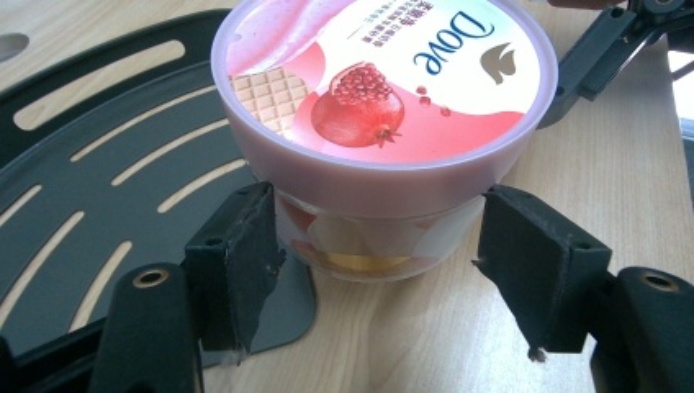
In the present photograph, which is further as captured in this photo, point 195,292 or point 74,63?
point 74,63

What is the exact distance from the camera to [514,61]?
86 millimetres

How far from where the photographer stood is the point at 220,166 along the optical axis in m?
0.214

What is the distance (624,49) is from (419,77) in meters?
0.076

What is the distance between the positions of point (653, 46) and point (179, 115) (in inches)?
13.63

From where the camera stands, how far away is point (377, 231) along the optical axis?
8.8 centimetres

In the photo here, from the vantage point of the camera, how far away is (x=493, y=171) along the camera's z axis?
0.079 metres

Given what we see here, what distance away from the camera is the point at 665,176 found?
7.68 inches

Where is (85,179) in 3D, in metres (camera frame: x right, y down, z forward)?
(-0.158, -0.011, 0.213)

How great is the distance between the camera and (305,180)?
0.079 meters

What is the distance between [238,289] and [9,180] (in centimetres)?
23.4

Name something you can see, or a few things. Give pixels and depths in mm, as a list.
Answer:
- tub [385,123]: 76 mm

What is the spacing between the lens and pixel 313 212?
0.292ft

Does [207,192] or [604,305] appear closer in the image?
[604,305]

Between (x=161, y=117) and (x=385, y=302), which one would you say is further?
(x=161, y=117)

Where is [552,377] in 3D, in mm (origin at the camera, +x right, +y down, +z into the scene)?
(83, 73, 142)

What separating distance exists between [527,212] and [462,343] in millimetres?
96

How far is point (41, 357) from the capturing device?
5.7 cm
